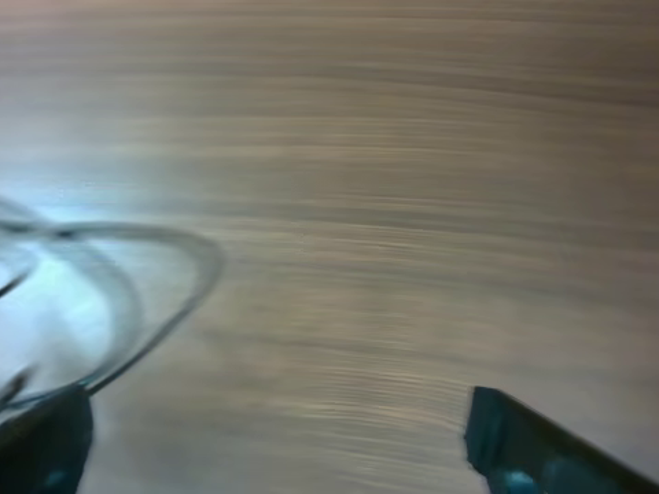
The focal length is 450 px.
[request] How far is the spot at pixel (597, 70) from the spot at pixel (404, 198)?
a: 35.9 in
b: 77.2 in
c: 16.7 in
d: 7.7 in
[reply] d
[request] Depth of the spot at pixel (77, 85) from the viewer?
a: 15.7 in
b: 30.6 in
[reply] a
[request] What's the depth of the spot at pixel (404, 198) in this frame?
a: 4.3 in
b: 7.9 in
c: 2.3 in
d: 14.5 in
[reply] d
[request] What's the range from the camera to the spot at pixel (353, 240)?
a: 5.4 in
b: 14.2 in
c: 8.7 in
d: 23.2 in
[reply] b
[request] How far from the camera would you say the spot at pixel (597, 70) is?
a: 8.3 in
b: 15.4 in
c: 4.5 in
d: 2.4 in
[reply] b
